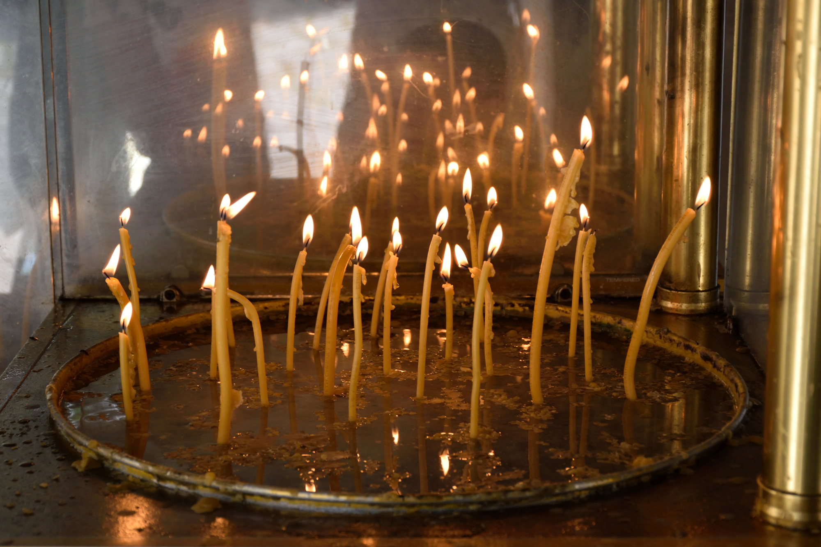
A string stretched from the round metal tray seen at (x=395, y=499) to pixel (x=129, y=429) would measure 0.207 m.
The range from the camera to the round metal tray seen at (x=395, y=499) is 0.630 m.
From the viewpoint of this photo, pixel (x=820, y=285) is 0.578 m away.
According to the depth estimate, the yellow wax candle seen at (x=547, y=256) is 0.746 m from the camera.
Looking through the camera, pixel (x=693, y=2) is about 0.997 m away.
